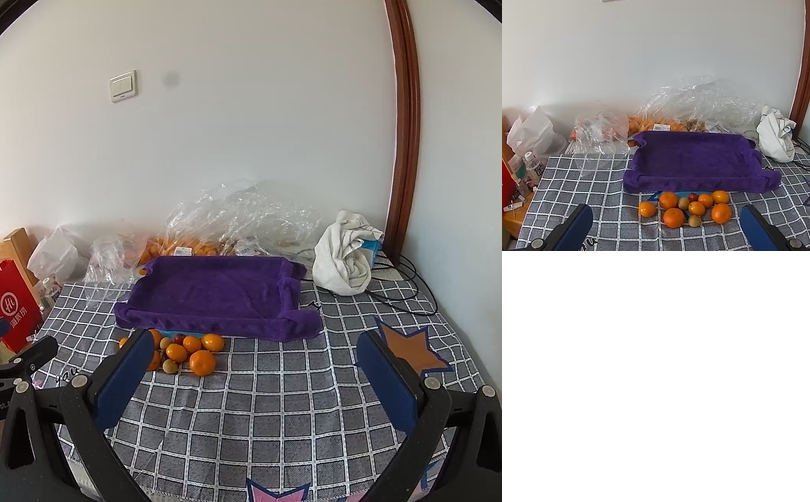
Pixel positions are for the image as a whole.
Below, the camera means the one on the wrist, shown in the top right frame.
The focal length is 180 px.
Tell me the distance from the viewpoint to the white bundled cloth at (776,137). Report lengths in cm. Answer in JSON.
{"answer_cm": 46.8}

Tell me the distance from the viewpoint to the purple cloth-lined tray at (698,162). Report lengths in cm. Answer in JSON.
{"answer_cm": 46.7}

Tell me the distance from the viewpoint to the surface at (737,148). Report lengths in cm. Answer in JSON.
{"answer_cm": 52.0}

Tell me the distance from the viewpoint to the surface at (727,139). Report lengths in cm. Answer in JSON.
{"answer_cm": 54.0}

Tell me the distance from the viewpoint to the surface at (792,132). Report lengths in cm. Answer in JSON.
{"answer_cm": 66.6}

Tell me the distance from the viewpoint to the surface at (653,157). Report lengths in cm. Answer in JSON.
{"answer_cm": 48.9}

